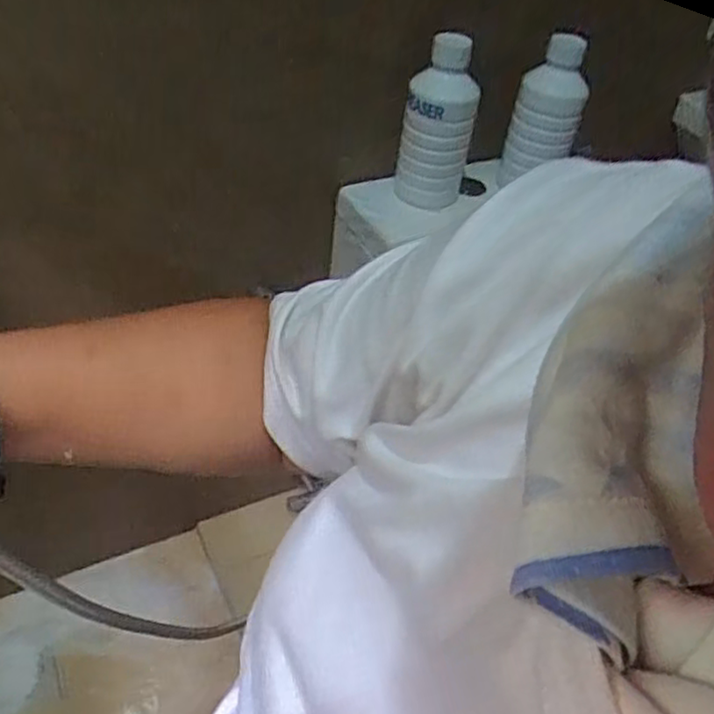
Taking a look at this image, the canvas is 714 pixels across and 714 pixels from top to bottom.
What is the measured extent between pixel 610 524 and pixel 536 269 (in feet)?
0.414

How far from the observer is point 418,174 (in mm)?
904

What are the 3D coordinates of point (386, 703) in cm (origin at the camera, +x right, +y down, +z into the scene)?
(0.9, 11.1, 21.9)

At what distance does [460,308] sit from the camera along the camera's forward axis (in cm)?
26.3

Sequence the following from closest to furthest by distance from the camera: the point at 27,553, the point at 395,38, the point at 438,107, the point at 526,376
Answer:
the point at 526,376 → the point at 395,38 → the point at 438,107 → the point at 27,553

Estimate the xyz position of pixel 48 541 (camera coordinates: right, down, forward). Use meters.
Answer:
(-0.575, 0.344, 1.274)

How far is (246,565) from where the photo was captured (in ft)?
4.389

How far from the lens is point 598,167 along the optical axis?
0.266 meters

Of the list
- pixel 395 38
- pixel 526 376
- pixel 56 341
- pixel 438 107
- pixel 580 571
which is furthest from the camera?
pixel 438 107

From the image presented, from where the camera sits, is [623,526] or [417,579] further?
[417,579]

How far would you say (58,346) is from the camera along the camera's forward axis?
33.9 centimetres

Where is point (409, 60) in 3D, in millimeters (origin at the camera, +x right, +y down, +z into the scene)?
(63, -356, 822)

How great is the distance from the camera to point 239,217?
0.907m

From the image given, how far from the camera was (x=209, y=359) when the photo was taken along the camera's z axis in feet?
1.191

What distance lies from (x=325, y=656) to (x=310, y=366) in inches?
5.39

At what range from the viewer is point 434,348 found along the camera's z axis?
0.265 meters

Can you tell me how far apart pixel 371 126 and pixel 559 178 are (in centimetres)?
67.1

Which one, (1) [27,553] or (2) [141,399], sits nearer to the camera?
(2) [141,399]

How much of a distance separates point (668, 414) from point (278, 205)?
0.816m

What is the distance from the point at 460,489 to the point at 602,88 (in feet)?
2.764

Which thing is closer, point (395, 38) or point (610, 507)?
point (610, 507)

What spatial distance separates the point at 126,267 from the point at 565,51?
25.77 inches

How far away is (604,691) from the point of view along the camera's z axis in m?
0.141
